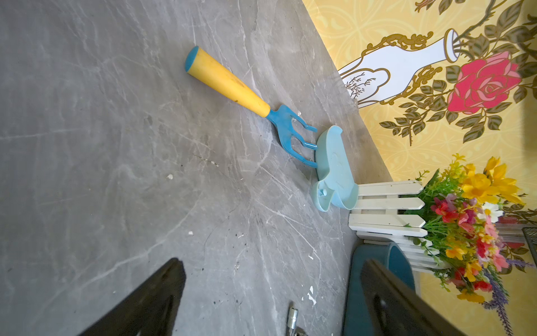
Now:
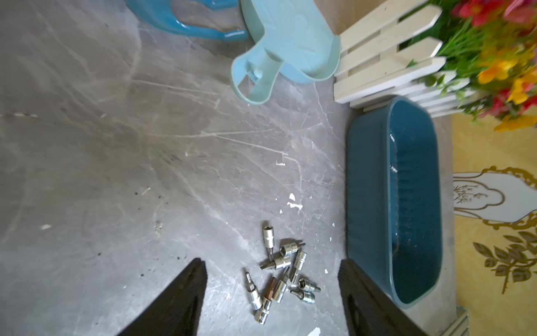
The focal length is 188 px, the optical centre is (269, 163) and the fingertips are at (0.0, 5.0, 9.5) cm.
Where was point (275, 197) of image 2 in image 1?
[302, 283]
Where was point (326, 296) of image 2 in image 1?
out of view
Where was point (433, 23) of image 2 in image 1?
[419, 208]
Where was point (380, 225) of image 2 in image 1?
out of view
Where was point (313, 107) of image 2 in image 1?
[336, 224]
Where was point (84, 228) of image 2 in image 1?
[205, 244]
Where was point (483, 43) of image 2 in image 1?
[447, 232]
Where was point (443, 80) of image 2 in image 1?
[425, 244]
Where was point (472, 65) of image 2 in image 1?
[441, 242]
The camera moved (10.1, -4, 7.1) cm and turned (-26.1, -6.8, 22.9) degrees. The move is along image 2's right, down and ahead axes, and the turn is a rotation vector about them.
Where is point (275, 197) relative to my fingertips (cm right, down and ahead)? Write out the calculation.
Same point in image 1: (302, 283)
Lens distortion: small
With the camera's turn undone = (302, 283) rotated by (26.1, 6.8, -22.9) degrees = (343, 165)
Disparity in x = 343 - 275 = 68 px
Pixels from centre = 343 - 269 = 74 px
Depth = (focal length * move right - pixels from centre * move ahead) / disparity = (188 * 10.1 - 74 * 7.1) / 68 = (1898.8 - 525.4) / 68 = 1373.4 / 68 = 20.2 cm
Right of the camera: about 0.6 cm
Down from the camera: about 3.4 cm
Offset = (right, down, depth) - fingertips = (0.6, 3.4, 20.2) - (0.0, 5.0, 9.5) = (0.6, -1.6, 10.7) cm
Between the fingers? no
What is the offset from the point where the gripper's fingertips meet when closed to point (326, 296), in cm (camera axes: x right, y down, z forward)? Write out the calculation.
Same point in image 1: out of view, so can't triangulate
Depth: about 24.3 cm
Right of the camera: about 7.3 cm
Down from the camera: about 16.2 cm
Offset = (right, down, depth) - fingertips = (7.3, 16.2, 24.3) - (0.0, 5.0, 9.5) = (7.3, 11.2, 14.8) cm
Between the fingers? no
